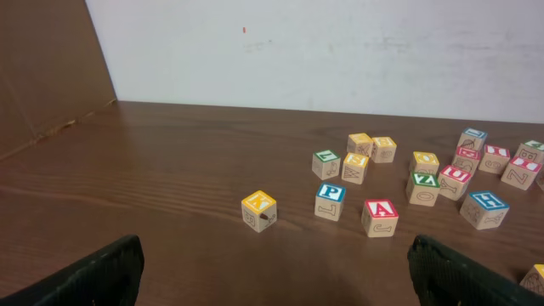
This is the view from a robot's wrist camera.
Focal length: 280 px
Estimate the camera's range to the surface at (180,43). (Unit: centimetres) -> 60.2 cm
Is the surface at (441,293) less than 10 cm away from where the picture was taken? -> Yep
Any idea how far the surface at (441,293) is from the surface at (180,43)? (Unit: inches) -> 25.5 in
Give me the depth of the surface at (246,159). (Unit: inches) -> 17.8 in
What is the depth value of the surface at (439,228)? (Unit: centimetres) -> 31.8 cm
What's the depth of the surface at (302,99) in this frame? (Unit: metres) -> 0.611 m
